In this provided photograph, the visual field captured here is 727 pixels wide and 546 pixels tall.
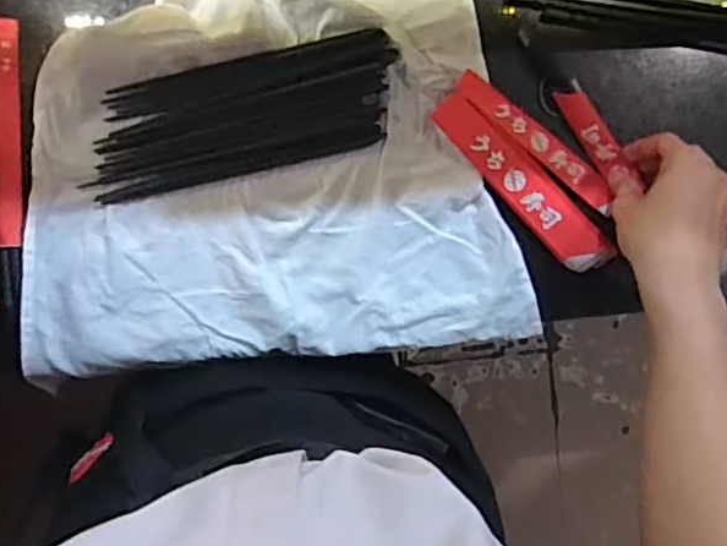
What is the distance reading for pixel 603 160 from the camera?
57.8 cm

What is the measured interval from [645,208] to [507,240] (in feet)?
0.363

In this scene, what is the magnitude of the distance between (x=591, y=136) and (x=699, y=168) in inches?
3.72

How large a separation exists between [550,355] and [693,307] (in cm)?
103.3

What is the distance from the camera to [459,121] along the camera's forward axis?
0.550 meters

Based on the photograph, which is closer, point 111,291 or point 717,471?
point 717,471

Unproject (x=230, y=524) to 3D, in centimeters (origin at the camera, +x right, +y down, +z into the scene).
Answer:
(-6.0, 11.3, 33.6)

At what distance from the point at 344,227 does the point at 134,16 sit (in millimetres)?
215

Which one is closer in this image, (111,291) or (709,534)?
(709,534)

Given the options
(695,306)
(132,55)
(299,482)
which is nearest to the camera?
(299,482)

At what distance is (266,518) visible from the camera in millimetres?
341

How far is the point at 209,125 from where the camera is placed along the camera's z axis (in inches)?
21.15

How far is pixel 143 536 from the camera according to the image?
328 millimetres

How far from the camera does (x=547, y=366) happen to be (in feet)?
4.773

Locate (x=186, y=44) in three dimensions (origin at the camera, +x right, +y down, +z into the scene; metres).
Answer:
(-0.129, -0.167, 0.511)

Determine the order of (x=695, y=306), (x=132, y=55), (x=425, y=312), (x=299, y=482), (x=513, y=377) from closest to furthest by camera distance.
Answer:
1. (x=299, y=482)
2. (x=695, y=306)
3. (x=132, y=55)
4. (x=425, y=312)
5. (x=513, y=377)

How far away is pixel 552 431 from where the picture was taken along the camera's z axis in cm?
146.4

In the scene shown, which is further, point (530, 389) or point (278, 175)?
point (530, 389)

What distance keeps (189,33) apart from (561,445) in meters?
1.221

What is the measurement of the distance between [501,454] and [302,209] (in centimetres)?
105.8

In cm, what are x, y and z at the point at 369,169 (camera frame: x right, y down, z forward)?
(0.5, -8.2, 55.5)

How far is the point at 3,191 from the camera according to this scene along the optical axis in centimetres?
52.2

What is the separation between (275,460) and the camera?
372 mm
